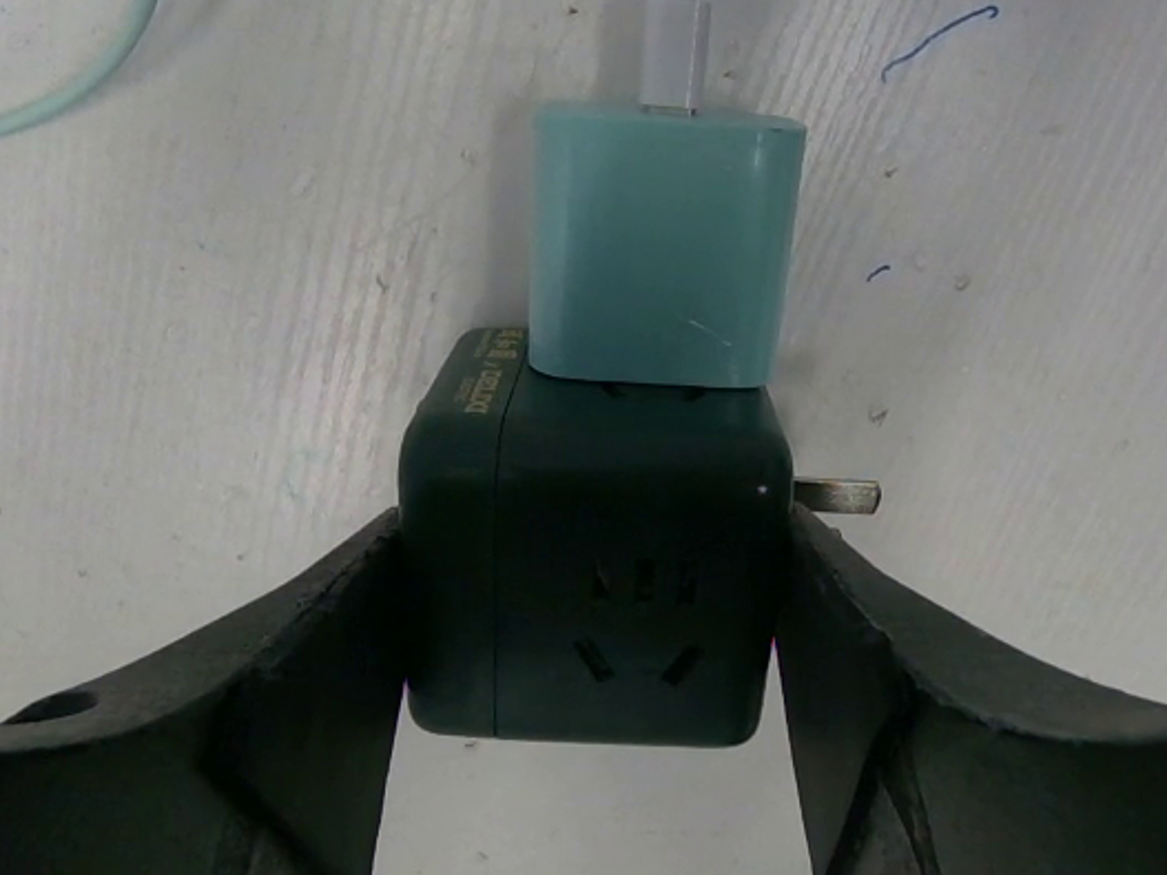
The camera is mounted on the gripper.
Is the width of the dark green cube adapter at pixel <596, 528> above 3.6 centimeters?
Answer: Yes.
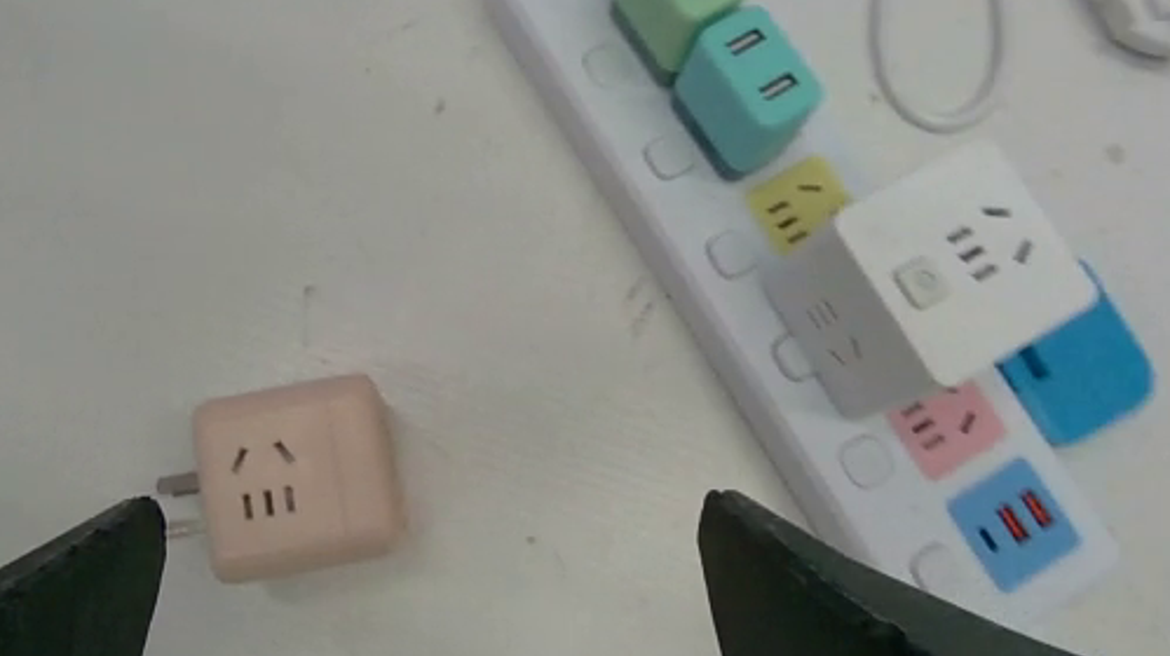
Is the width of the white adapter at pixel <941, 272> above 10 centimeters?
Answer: No.
